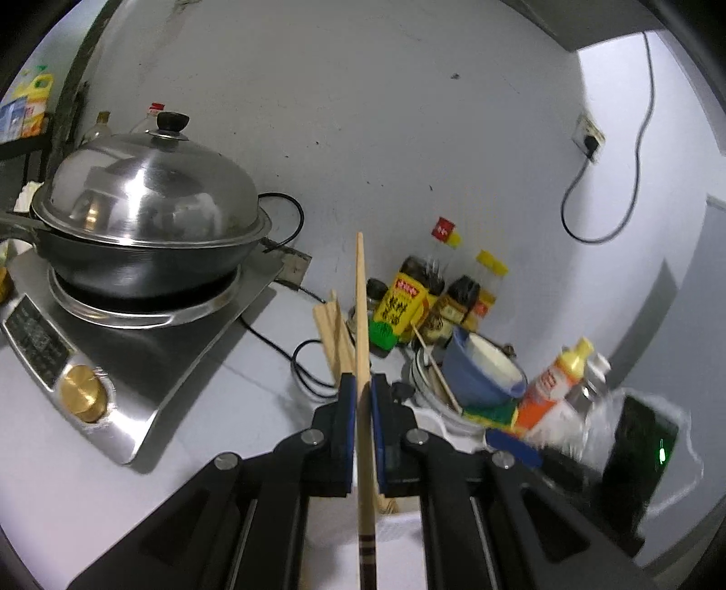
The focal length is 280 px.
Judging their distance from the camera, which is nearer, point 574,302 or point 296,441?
point 296,441

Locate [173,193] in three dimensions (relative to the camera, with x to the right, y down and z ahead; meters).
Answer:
(-0.164, -0.102, 0.189)

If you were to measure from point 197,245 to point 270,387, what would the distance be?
0.671ft

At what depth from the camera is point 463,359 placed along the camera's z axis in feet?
1.278

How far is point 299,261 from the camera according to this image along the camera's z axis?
55.0 cm

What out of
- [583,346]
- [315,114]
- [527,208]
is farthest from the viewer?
[527,208]

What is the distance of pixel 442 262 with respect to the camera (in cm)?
48.8

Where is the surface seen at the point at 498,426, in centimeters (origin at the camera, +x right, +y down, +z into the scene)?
(20.6, 17.2, 34.7)

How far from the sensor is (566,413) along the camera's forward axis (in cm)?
33.1

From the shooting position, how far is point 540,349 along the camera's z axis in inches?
24.67

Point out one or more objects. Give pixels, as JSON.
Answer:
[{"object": "single wooden chopstick", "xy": [361, 317]}]

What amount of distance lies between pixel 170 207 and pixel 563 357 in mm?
517

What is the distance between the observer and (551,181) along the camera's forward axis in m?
0.445

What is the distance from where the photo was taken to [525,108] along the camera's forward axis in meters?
0.380

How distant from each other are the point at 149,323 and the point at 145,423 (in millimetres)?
103

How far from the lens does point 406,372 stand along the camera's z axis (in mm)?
494

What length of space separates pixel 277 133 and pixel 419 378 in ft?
1.655

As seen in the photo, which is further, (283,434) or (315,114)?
(315,114)
